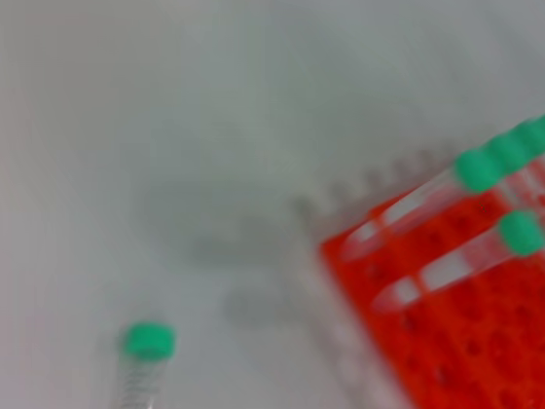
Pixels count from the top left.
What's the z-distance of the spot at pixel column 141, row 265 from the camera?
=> It's roughly 0.293 meters from the lens.
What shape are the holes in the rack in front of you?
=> The holes look round.
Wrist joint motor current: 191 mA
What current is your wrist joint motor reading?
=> My wrist joint motor current reads 191 mA.
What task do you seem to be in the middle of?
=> I seem to be handling capped tubes and a rack, perhaps to sort or place the tubes.
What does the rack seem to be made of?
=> Plastic
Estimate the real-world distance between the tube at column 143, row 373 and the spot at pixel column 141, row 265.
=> That's roughly 0.052 meters.
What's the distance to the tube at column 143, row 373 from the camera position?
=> The camera is 0.269 meters from the tube at column 143, row 373.
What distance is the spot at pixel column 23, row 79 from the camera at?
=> Estimated at 0.304 meters.
